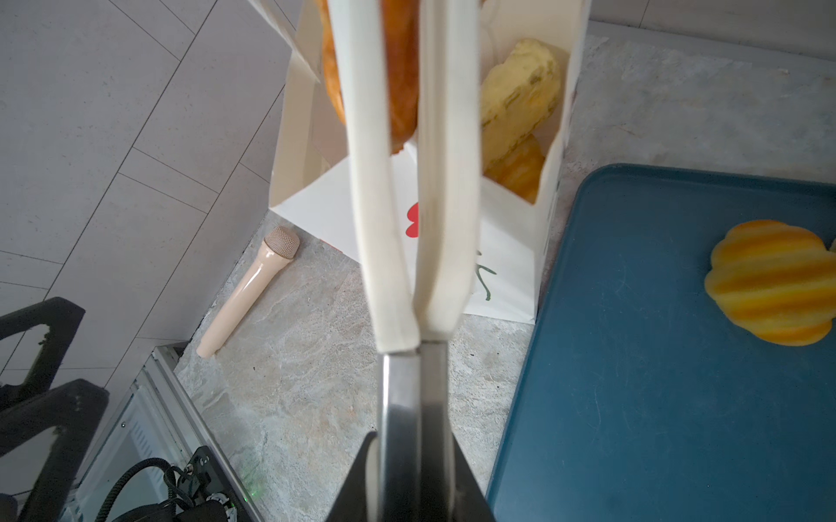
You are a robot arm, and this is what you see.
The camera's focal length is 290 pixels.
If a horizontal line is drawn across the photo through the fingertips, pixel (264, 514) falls below it.
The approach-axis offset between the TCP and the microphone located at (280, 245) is 34.7 centimeters.
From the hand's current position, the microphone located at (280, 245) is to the left.
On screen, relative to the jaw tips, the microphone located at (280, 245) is higher.
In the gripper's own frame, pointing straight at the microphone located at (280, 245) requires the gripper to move down.
